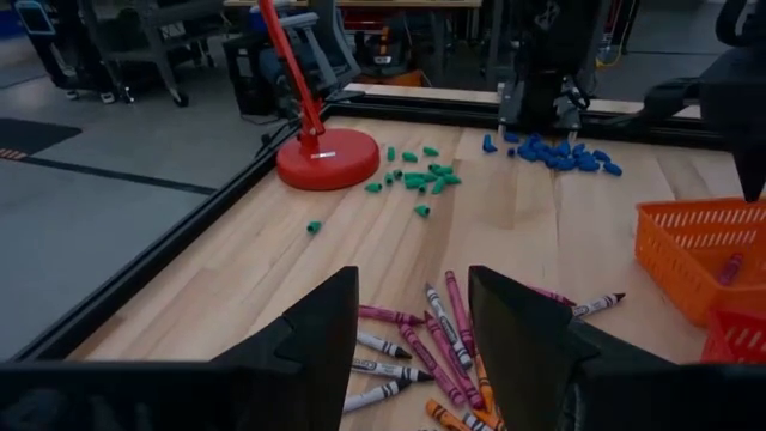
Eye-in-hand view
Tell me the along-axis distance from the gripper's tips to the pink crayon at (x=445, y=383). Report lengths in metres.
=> 0.129
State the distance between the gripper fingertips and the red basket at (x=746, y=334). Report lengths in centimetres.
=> 28.9
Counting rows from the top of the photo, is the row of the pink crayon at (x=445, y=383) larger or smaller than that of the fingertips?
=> larger
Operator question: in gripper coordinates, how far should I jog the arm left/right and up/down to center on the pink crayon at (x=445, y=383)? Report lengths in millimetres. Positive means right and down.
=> 34, 155
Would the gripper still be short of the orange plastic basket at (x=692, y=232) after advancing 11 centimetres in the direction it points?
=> yes
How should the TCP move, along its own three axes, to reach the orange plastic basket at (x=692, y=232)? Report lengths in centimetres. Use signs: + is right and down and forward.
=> 29.4, 8.7, 25.8
